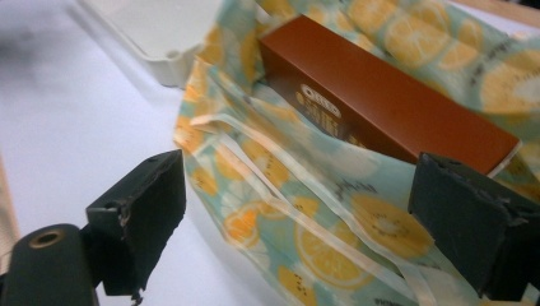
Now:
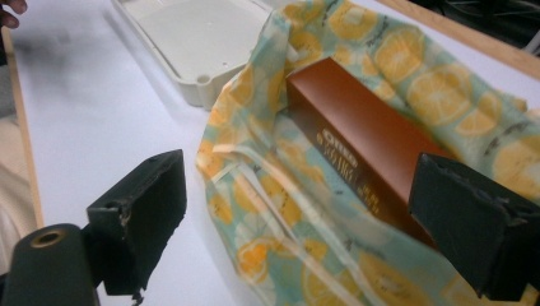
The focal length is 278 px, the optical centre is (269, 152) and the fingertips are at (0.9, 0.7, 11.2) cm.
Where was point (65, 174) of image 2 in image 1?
[37, 169]
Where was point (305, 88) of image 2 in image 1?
[279, 47]
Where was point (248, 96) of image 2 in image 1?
[219, 58]
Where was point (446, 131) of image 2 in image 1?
[428, 70]
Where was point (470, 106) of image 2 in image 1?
[450, 38]
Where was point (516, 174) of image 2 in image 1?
[505, 95]
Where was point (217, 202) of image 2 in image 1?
[199, 175]
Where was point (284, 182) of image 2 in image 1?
[267, 144]
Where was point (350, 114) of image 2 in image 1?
[332, 68]
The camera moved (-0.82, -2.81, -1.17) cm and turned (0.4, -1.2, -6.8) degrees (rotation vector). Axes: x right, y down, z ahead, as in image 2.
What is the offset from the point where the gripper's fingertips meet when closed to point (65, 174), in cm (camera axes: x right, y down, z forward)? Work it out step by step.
In image 1: (37, 169)
Lens distortion: small
With the camera's turn undone = (37, 169) rotated by (-0.4, 1.2, 6.8) degrees = (46, 144)
Disparity in y = 144 - 174 = -30 px
Pixels from centre = 144 - 152 = -8 px
Depth = (focal length * move down - pixels from centre * move ahead) / disparity = (278 * (-2.81) - (-8) * (-1.17)) / (-30) = (-781.18 - 9.36) / (-30) = -790.54 / (-30) = 26.4 cm
Right of the camera: about -19.6 cm
Down from the camera: about 2.1 cm
Offset = (right, down, depth) - fingertips = (-19.6, 2.1, 26.4) - (0.9, 0.7, 11.2) = (-20.5, 1.4, 15.2) cm
Between the fingers? no
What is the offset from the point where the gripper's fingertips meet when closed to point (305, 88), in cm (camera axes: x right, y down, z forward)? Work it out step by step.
In image 1: (279, 47)
Lens distortion: small
With the camera's turn undone = (279, 47) rotated by (-0.4, 1.2, 6.8) degrees = (297, 51)
Disparity in y = 51 - 88 = -37 px
Pixels from centre = 51 - 152 = -101 px
Depth = (focal length * move down - pixels from centre * move ahead) / disparity = (278 * (-2.81) - (-101) * (-1.17)) / (-37) = (-781.18 - 118.17) / (-37) = -899.35 / (-37) = 24.3 cm
Right of the camera = (x - centre x) * depth / focal length = (305 - 269) * 24.3 / 278 = 3.1 cm
Down from the camera = (y - centre y) * depth / focal length = (88 - 152) * 24.3 / 278 = -5.6 cm
Offset = (right, down, depth) - fingertips = (3.1, -5.6, 24.3) - (0.9, 0.7, 11.2) = (2.2, -6.3, 13.1) cm
Between the fingers? no
